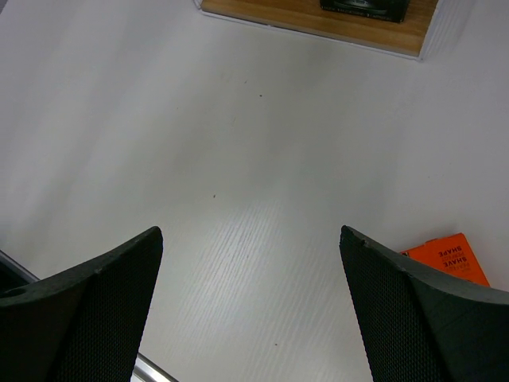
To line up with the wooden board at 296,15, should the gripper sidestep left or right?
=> Right
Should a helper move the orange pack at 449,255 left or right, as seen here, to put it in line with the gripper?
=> Left
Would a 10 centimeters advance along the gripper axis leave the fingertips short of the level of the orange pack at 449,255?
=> No
